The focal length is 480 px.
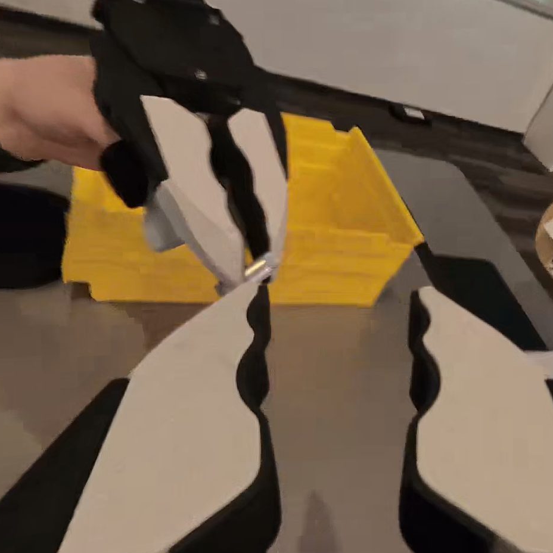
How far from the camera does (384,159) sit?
0.778 meters

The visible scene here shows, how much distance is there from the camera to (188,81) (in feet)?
0.798

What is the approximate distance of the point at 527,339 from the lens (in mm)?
517

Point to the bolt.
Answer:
(258,269)

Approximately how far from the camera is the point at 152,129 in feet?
0.737

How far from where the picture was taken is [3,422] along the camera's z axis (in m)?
0.340

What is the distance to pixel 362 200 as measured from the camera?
54.7 centimetres

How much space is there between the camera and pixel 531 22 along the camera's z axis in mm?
2872

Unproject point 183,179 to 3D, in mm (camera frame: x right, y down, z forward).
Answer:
(-37, -41, 222)

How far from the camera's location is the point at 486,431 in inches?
2.96

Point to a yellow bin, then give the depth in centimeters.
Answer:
[331, 231], 40.7 centimeters
